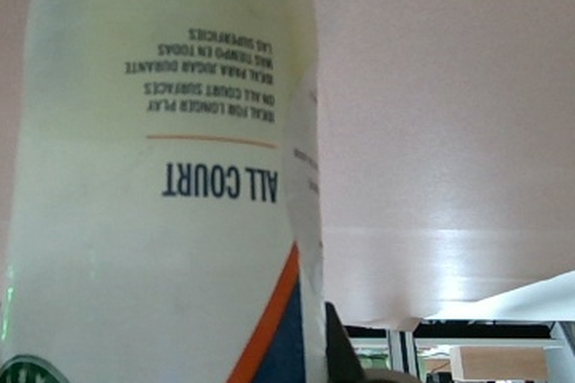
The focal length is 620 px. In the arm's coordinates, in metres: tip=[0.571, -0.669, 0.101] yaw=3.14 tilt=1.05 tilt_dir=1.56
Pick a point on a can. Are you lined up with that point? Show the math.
Can: at (162, 251)
Where the gripper would land if it went straight down: (175, 3)
Error right in the picture ≈ 0.003 m
Error up in the picture ≈ 0.063 m (measured in the arm's xy plane; from this camera angle, the point appears below the landing spot)
Picture right, in the arm's axes = (cos(yaw), sin(yaw)) = (cos(3.14), sin(3.14)) = (-1.000, 0.002)
Picture up, in the arm's axes = (-sin(yaw), cos(yaw)) = (-0.002, -1.000)
Move = error right × picture right + error up × picture up = 0.003 × (-1.000, 0.002) + 0.063 × (-0.002, -1.000) = (-0.003, -0.063) m
Goal = tip + move = (0.571, -0.669) + (-0.003, -0.063) = (0.568, -0.732) m
Length of the move = √((-0.003)² + (-0.063)²) = 0.063 m
Lined up (within 0.02 m)? 0.063 ≥ 0.02, so no
